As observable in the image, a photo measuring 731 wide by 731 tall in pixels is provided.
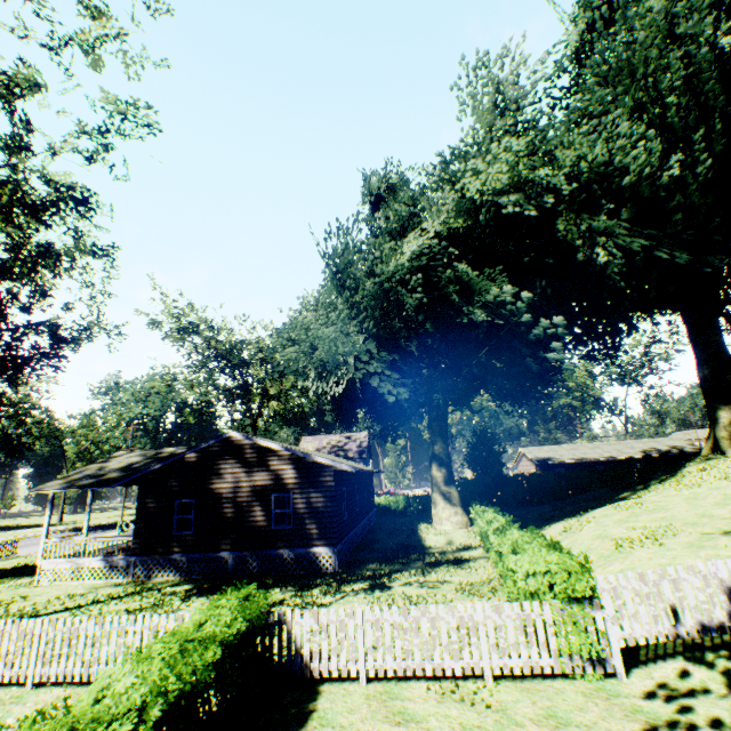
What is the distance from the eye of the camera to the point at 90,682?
8297 mm

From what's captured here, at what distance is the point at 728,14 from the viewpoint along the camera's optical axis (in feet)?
37.1

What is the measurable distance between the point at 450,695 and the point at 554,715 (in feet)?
5.77

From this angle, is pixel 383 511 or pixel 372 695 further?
pixel 383 511

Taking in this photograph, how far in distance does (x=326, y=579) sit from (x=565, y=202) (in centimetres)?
2125

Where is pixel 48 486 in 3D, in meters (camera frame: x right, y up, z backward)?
(-16.71, -6.35, -19.27)

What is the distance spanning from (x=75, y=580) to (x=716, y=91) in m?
33.9

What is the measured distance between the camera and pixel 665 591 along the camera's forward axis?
7.32 meters

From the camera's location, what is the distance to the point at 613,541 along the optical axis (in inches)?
527

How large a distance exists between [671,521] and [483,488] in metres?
26.7

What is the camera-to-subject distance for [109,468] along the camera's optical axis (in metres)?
21.2

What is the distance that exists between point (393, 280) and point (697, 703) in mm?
15299

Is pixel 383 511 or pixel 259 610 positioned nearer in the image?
pixel 259 610

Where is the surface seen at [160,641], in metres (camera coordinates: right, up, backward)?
(-3.28, -4.42, -5.86)

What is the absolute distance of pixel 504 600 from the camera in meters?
11.6

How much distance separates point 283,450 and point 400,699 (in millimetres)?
12179

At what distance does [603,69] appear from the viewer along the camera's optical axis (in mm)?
15875

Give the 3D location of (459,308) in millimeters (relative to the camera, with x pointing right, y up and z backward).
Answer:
(4774, 2864, -18516)

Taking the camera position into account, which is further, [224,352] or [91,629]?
[224,352]

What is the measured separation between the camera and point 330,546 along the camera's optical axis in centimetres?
1695

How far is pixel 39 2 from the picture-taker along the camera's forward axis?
36.3 feet

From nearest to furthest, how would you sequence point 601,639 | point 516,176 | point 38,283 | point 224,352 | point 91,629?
point 601,639, point 91,629, point 516,176, point 38,283, point 224,352

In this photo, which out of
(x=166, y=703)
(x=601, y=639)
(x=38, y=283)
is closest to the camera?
(x=166, y=703)
